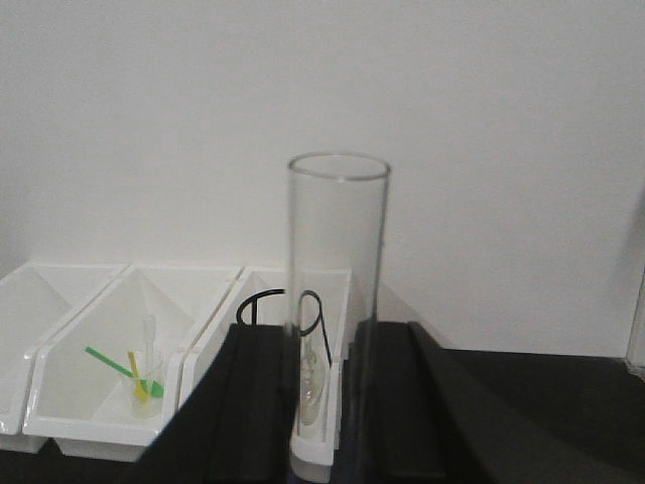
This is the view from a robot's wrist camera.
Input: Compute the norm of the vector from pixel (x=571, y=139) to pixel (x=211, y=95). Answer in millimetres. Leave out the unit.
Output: 396
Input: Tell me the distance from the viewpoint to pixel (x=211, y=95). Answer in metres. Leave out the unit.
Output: 0.570
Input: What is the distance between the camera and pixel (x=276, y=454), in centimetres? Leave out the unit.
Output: 7.5
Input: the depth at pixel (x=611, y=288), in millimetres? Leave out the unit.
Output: 584
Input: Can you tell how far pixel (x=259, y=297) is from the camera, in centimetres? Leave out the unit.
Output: 55.9
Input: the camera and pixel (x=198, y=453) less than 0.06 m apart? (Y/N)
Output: N
